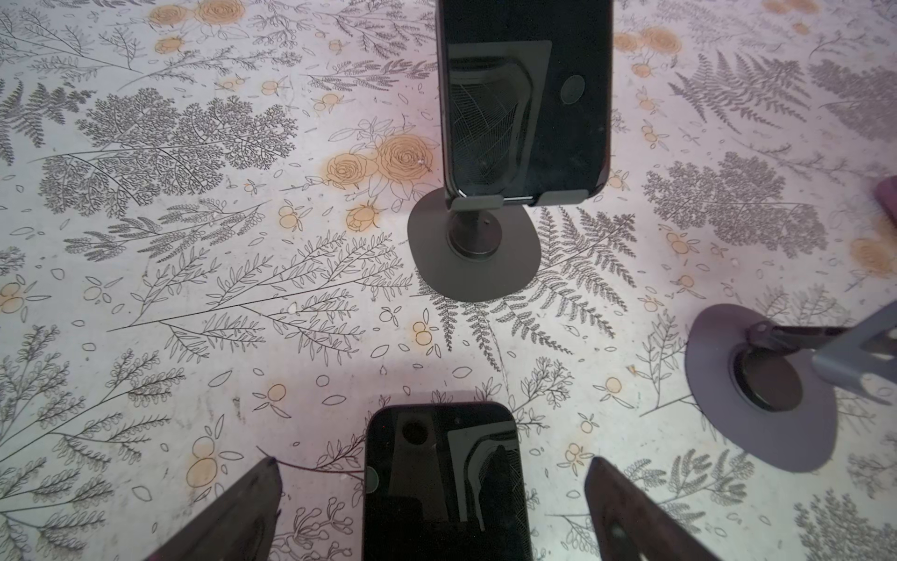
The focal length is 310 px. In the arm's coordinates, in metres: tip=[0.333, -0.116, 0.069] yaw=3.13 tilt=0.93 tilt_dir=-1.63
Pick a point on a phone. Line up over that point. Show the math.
Phone: at (444, 472)
Spot straight below the gripper: (429, 464)
Offset right in the image ~ 0.006 m
Offset up in the image ~ -0.004 m
Image right, in the arm's axes = (cos(yaw), sin(yaw)) = (cos(3.13), sin(3.13)) = (-1.000, 0.012)
Image up, in the arm's axes = (-sin(yaw), cos(yaw)) = (-0.012, -1.000)
Move = offset right * image right + offset up * image up = 0.006 * (-1.000, 0.012) + (-0.004) * (-0.012, -1.000) = (-0.006, 0.004) m
Goal = tip + move = (0.333, -0.116) + (-0.006, 0.004) = (0.327, -0.112) m
Distance to move = sqrt((-0.006)**2 + 0.004**2) = 0.007 m
Lined up before moving (within 0.02 m)? 0.007 < 0.02, so yes
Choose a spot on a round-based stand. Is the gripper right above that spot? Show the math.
Round-based stand: at (761, 394)
Spot straight below the gripper: (429, 464)
Offset right in the image ~ 0.171 m
Offset up in the image ~ 0.029 m
Image right, in the arm's axes = (cos(yaw), sin(yaw)) = (cos(3.13), sin(3.13)) = (-1.000, 0.012)
Image up, in the arm's axes = (-sin(yaw), cos(yaw)) = (-0.012, -1.000)
Move = offset right * image right + offset up * image up = 0.171 * (-1.000, 0.012) + 0.029 * (-0.012, -1.000) = (-0.171, -0.027) m
Goal = tip + move = (0.333, -0.116) + (-0.171, -0.027) = (0.162, -0.143) m
Distance to move = sqrt((-0.171)**2 + (-0.027)**2) = 0.173 m
Lined up (within 0.02 m)? 0.173 >= 0.02, so no
